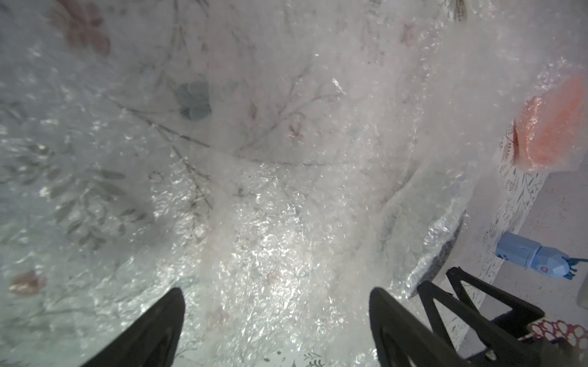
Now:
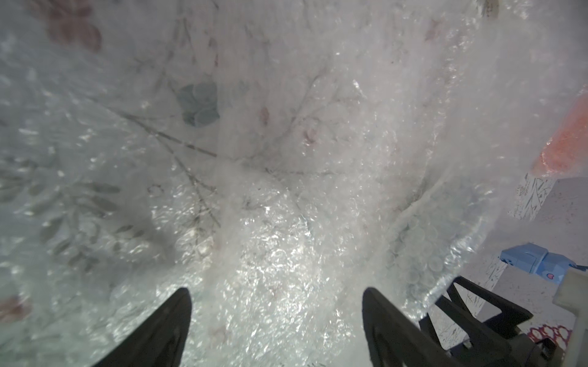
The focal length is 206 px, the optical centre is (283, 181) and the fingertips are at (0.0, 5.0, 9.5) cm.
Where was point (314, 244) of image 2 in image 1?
[303, 230]
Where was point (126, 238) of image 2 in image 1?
[130, 221]
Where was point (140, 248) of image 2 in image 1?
[142, 230]
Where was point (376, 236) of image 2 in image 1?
[365, 226]
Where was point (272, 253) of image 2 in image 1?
[264, 238]
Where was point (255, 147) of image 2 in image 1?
[244, 138]
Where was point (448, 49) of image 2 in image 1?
[421, 50]
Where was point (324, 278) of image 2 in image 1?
[314, 264]
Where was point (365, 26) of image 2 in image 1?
[341, 31]
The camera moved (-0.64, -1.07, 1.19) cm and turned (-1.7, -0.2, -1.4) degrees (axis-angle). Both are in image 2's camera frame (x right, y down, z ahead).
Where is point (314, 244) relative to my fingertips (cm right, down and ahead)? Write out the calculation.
In image 1: (303, 230)
Lens distortion: small
Without the rotation = (303, 230) rotated by (1.7, 0.2, 1.4) degrees = (302, 224)
Shift in y = 224 − 244 = -20 px
Pixels from centre = 224 − 181 = 43 px
Depth = (focal length × move down − pixels from centre × move ahead) / shift = (206 × (-1.07) − 43 × 1.19) / (-20) = (-220.42 − 51.17) / (-20) = -271.59 / (-20) = 13.6 cm
Right of the camera ≈ 2.1 cm
Down from the camera ≈ 3.9 cm
Offset = (right, down, depth) − fingertips = (2.1, 3.9, 13.6) − (0.0, 5.0, 9.5) = (2.1, -1.1, 4.1) cm
Between the fingers? no
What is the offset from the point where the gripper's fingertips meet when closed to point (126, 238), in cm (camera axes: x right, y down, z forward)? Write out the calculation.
In image 1: (130, 221)
Lens distortion: small
Without the rotation = (130, 221) rotated by (1.7, 0.2, 1.4) degrees = (131, 211)
Shift in y = 211 − 238 = -27 px
Pixels from centre = 211 − 181 = 30 px
Depth = (focal length × move down − pixels from centre × move ahead) / shift = (206 × (-1.07) − 30 × 1.19) / (-27) = (-220.42 − 35.7) / (-27) = -256.12 / (-27) = 9.5 cm
Right of the camera = (x − centre x) × depth / focal length = (126 − 283) × 9.5 / 206 = -7.2 cm
Down from the camera = (y − centre y) × depth / focal length = (238 − 181) × 9.5 / 206 = 2.6 cm
Offset = (right, down, depth) − fingertips = (-7.2, 2.6, 9.5) − (0.0, 5.0, 9.5) = (-7.2, -2.4, 0.0) cm
Between the fingers? no
